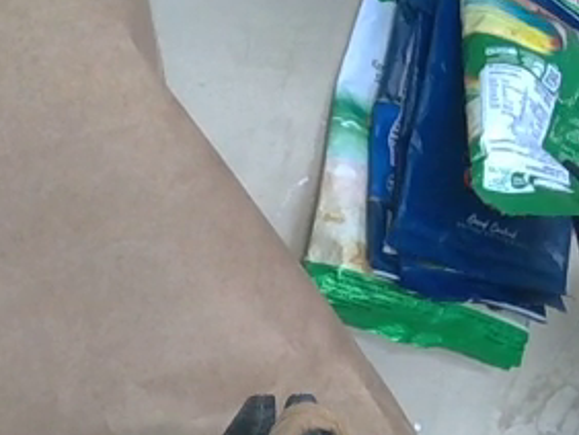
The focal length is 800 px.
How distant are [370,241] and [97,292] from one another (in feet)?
0.87

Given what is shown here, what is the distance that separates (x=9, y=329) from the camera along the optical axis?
0.19 metres

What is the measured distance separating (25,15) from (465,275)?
309 mm

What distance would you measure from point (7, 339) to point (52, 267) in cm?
2.1

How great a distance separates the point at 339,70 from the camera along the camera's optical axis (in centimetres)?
48.2

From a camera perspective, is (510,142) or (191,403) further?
(510,142)

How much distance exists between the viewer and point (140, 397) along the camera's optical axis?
0.625 ft

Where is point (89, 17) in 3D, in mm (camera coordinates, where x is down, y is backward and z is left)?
(-56, -233, 56)

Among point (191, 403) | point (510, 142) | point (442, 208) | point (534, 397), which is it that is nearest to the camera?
point (191, 403)

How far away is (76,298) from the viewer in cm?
19.8

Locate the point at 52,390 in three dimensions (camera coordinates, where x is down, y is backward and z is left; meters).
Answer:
(0.041, -0.187, 0.055)

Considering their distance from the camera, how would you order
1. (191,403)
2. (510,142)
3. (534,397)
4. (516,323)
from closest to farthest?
(191,403) → (510,142) → (516,323) → (534,397)

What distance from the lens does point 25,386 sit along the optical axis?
7.31 inches

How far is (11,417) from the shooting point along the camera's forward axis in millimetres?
183

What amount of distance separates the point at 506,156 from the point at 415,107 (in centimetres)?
7.4

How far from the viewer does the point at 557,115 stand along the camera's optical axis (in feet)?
1.40

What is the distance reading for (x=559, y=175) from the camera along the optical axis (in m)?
0.41

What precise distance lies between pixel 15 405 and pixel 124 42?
107 mm

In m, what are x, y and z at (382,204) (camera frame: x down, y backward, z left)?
(-0.007, -0.456, -0.054)

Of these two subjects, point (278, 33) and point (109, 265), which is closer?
point (109, 265)

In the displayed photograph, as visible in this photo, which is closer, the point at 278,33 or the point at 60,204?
the point at 60,204

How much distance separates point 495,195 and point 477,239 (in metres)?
0.07

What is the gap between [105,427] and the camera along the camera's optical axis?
0.18 meters
